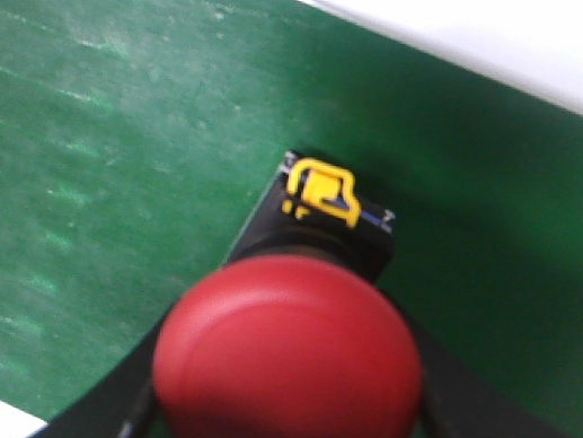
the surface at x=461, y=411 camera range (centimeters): 7.4
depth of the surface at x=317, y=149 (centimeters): 14.4
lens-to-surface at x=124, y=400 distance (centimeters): 7.7
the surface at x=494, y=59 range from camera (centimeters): 14.1
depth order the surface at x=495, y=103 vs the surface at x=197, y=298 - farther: surface at x=495, y=103
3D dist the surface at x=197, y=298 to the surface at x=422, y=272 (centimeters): 8.7
